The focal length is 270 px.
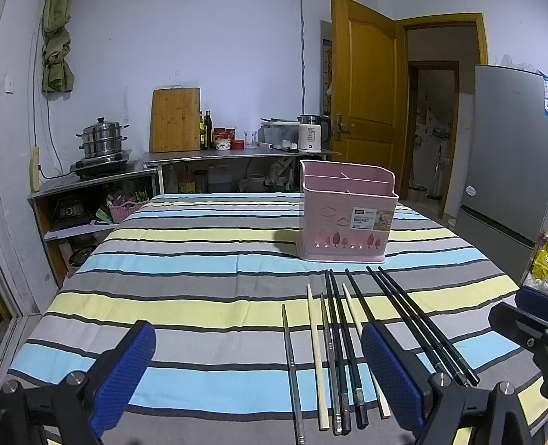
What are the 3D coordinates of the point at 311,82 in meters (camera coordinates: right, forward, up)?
(0.306, 1.886, 1.112)

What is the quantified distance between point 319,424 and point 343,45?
1.999 metres

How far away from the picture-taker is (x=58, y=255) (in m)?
1.161

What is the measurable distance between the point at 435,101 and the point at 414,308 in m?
4.027

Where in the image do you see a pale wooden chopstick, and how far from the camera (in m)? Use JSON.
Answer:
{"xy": [317, 360], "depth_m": 0.224}

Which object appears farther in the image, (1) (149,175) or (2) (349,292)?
(1) (149,175)

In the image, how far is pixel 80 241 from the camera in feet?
4.128

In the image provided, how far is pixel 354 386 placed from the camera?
7.67 inches

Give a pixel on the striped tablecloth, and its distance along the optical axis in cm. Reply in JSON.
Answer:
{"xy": [183, 262], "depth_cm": 37.1}

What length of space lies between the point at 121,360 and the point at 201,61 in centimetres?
189.4

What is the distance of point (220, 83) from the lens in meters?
1.623

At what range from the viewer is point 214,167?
1.702 meters

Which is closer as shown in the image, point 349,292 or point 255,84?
point 349,292

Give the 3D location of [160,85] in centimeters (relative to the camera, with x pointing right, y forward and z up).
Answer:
(-71.7, 146.3, 91.8)

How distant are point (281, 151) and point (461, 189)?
234.8cm

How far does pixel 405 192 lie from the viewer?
3352 mm

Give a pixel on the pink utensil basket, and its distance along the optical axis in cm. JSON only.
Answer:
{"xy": [347, 219], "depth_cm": 37.7}

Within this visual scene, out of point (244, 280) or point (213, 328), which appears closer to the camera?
point (213, 328)

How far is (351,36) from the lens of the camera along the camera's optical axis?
1506 mm

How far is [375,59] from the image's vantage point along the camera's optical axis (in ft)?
5.404

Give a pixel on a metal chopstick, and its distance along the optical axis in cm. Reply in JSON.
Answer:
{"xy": [294, 377], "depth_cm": 20.4}
